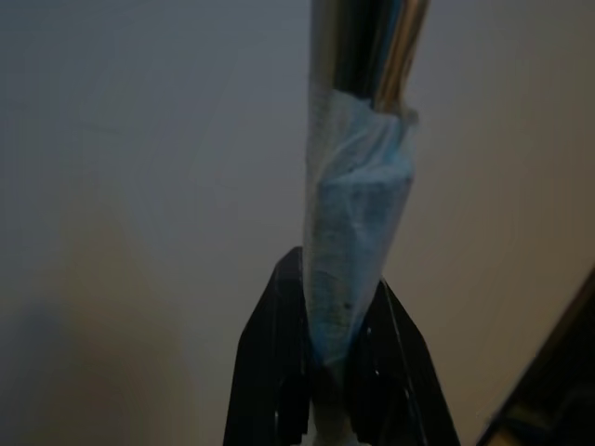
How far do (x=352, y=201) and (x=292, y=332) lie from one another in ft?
0.090

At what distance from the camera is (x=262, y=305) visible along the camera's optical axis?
7.4 centimetres

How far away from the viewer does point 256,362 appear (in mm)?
65

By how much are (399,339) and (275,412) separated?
0.025 meters

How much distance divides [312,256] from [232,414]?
1.12 inches

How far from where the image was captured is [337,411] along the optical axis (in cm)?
7.5

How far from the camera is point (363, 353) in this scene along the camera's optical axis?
0.217 feet

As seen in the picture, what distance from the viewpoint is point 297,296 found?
0.075 metres

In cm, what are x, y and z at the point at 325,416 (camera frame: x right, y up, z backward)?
(0.5, -3.9, -7.6)

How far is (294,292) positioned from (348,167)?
0.030 m

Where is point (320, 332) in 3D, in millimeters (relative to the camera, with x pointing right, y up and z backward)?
(3, -19, -67)

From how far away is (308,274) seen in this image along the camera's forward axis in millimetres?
63

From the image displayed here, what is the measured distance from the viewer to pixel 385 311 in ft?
0.237

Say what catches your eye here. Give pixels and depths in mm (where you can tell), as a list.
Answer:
- shiny metal handle (372, 42)
- bluish-white wrapping (358, 242): 59 mm

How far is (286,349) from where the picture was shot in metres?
0.066
